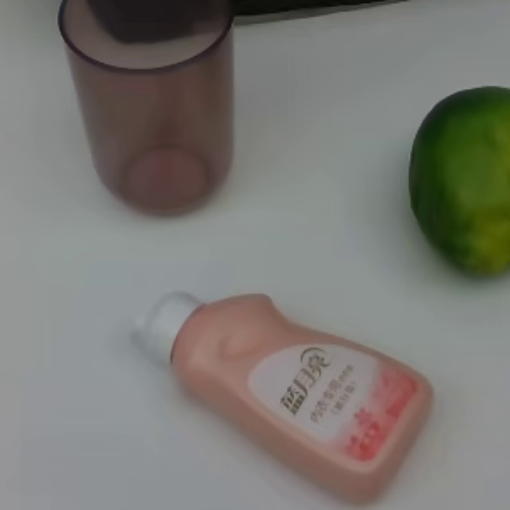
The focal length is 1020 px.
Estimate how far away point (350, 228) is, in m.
0.46
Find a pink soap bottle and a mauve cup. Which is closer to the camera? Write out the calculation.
Pink soap bottle: at (325, 402), depth ≈ 37.4 cm
Mauve cup: at (147, 22), depth ≈ 43.4 cm
Depths: 37.4 < 43.4
Closer to the camera: pink soap bottle
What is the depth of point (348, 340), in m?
0.40
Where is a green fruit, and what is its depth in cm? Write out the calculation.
Position in the image: (485, 162)
Opposite edges: (486, 88), (486, 274)
Apparent size = 274 - 88 = 186 px
Real size ≈ 7.9 cm
Depth = focal length · real size / apparent size = 1020 · 7.9 / 186 = 43.3 cm
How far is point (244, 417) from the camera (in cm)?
38.2
